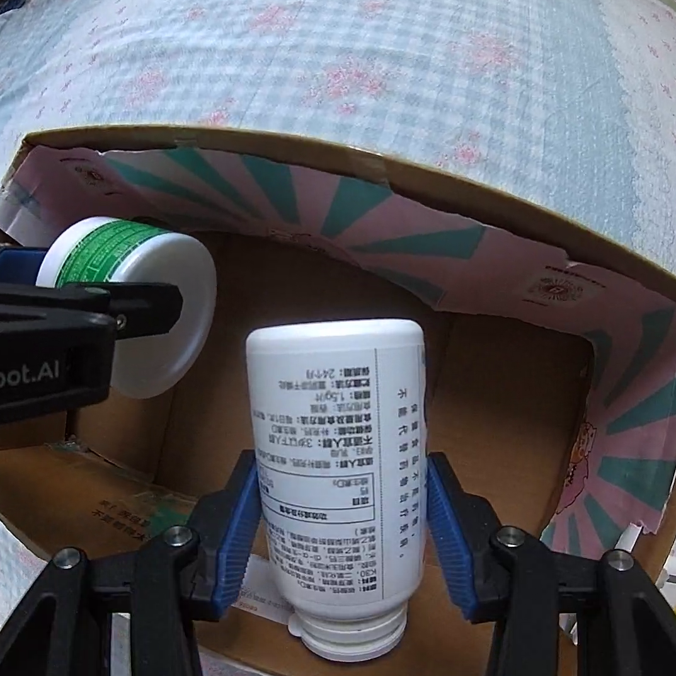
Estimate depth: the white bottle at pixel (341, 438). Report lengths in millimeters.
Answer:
84 mm
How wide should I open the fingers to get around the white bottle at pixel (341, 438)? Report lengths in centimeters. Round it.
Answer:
4 cm
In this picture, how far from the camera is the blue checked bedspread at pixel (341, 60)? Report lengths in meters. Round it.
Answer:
0.20 m
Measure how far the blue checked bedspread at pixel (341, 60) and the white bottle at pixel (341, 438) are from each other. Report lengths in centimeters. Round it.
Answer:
25 cm
